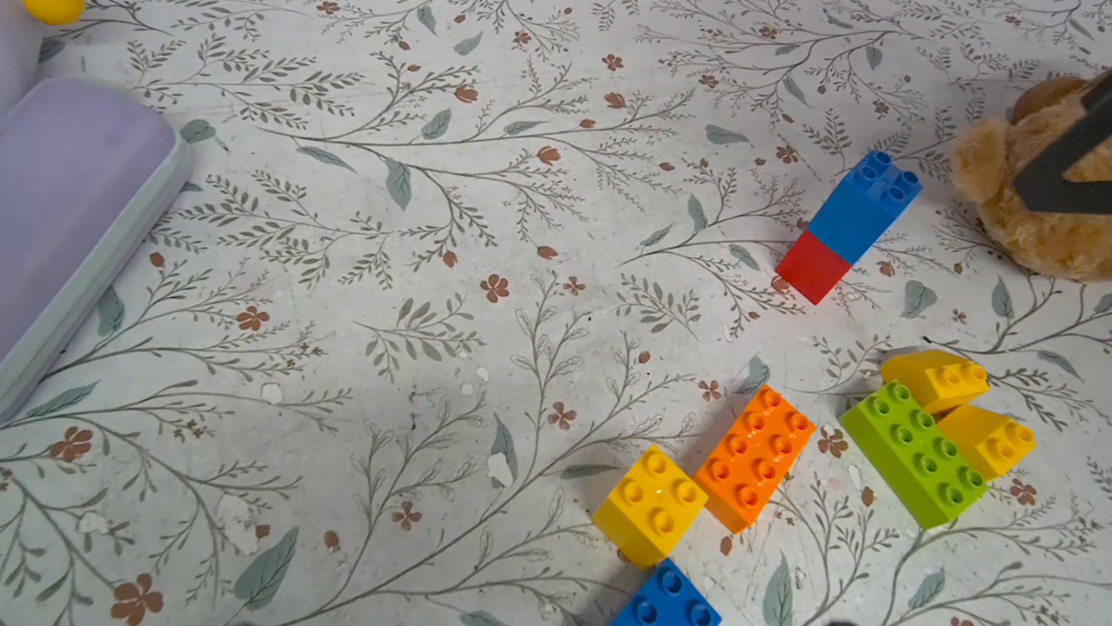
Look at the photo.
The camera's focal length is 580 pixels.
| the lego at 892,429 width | 1.3 inches. |
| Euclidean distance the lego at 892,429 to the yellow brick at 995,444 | 1.8 inches. |
